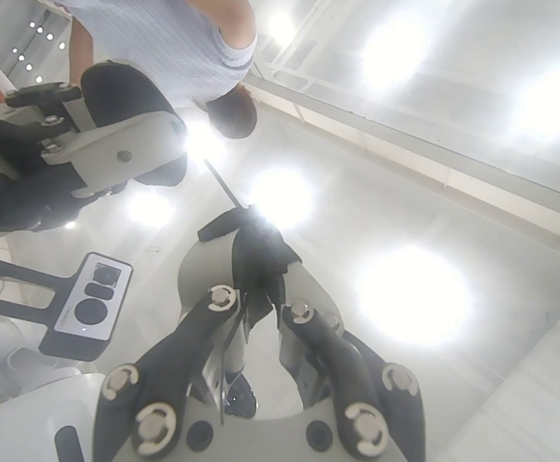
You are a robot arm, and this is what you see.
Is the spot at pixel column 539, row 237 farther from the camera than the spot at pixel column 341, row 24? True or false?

False.

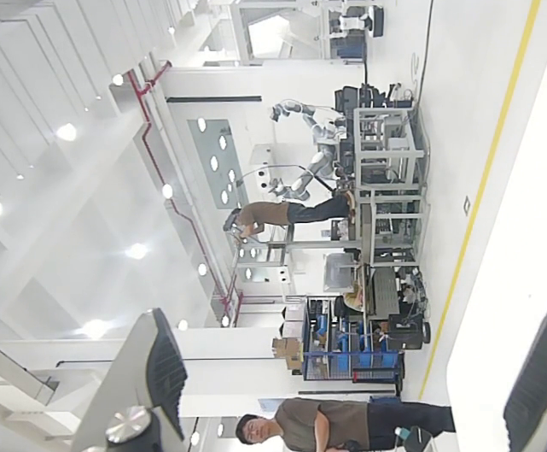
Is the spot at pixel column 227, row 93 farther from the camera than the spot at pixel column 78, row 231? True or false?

True.

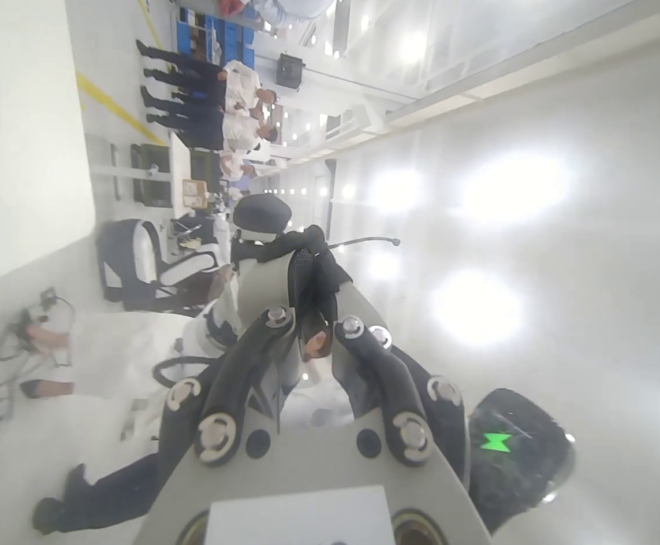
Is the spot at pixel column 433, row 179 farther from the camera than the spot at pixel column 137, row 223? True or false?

True.

